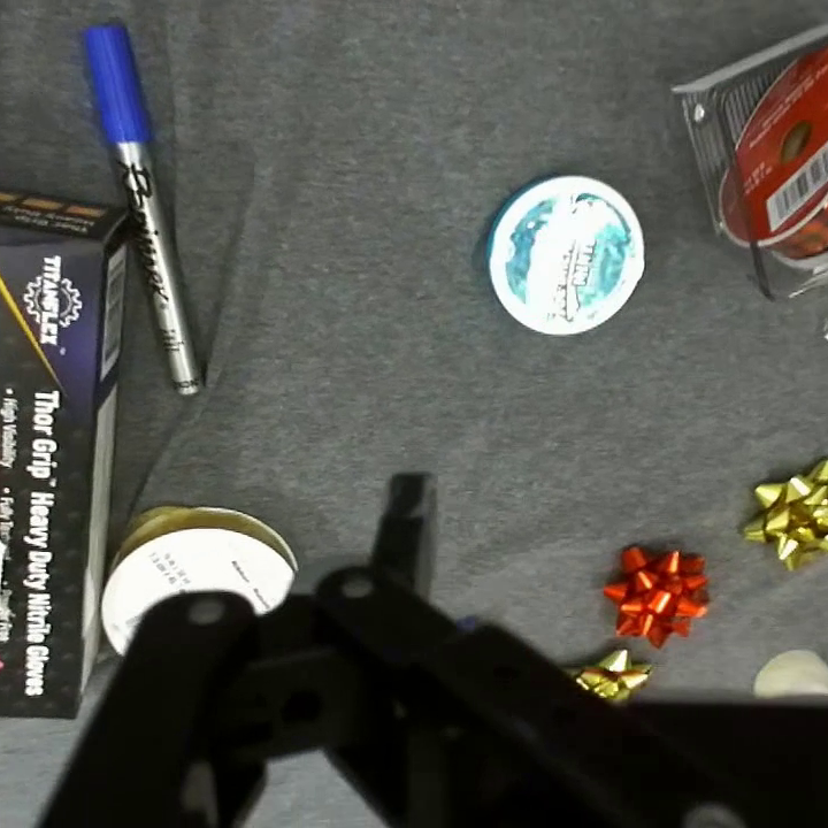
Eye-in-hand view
teleop here, will the blue mint tin at pixel <565, 248> fit between the pads at 2 inches open? no
How far does the camera sit from the blue mint tin at pixel <565, 248>? Measure in inches. Roughly 16.4 inches.
